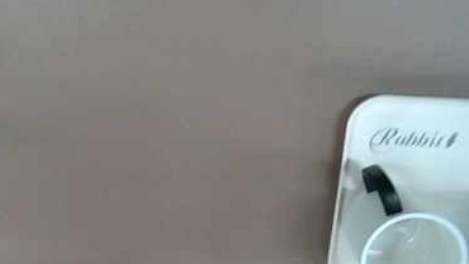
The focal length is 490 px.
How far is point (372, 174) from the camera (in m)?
0.47
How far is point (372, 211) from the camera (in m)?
0.48
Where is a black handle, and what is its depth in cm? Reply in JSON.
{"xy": [377, 182], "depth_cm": 45.6}
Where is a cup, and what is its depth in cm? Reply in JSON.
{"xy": [411, 253], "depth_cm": 52.9}
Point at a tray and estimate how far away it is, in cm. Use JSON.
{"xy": [462, 160], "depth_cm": 50.7}
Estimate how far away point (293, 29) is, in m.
0.49
